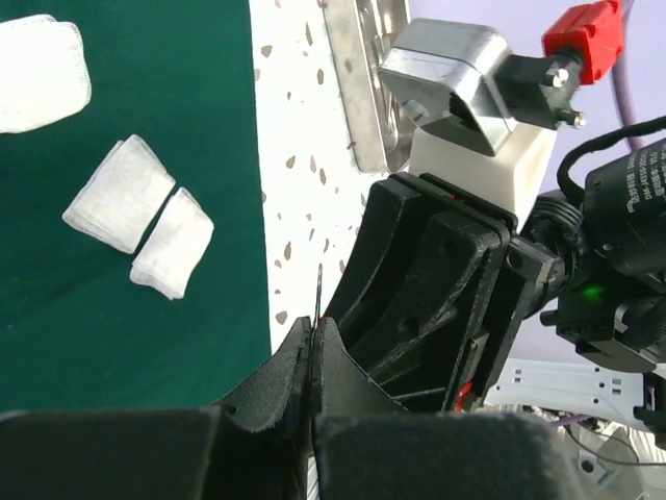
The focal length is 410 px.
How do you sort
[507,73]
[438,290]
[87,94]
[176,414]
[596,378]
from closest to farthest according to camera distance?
1. [176,414]
2. [507,73]
3. [438,290]
4. [87,94]
5. [596,378]

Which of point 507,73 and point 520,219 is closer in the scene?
point 507,73

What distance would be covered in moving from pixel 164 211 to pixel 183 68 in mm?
110

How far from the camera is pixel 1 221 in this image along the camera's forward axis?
212mm

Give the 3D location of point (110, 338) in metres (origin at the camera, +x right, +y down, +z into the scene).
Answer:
(-0.151, 0.056, 0.266)

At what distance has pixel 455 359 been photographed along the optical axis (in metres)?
0.17

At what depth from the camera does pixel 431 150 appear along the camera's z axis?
17.7 cm

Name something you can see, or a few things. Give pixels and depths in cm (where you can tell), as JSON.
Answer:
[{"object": "thin metal instrument", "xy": [318, 285]}, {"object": "steel tray", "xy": [354, 94], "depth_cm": 50.4}]

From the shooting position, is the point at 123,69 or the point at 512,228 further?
the point at 123,69

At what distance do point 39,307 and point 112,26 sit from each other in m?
0.18

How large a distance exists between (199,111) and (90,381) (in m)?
0.21

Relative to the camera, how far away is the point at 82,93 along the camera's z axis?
242 millimetres

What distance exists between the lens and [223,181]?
342mm

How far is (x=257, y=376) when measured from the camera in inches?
3.57

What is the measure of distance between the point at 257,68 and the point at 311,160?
0.12 metres

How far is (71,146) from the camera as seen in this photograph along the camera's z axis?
0.24 meters

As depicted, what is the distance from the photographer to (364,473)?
0.03 metres

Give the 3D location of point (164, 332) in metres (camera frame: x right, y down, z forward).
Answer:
(-0.130, 0.059, 0.301)
